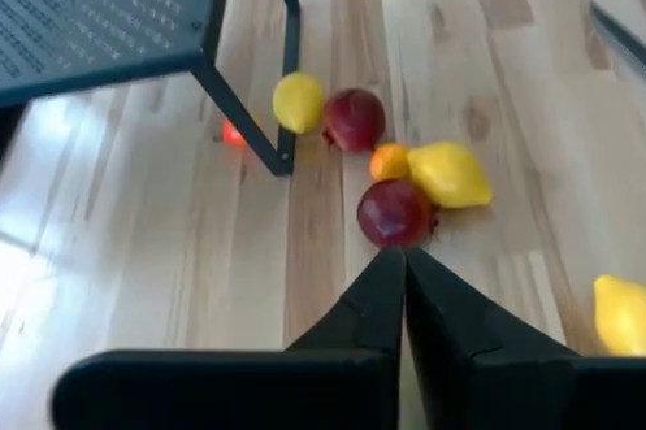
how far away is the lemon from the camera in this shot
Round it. 0.33 meters.
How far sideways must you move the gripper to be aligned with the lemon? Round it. Left 0.06 meters.
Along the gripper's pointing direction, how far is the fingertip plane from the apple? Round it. 0.15 meters.
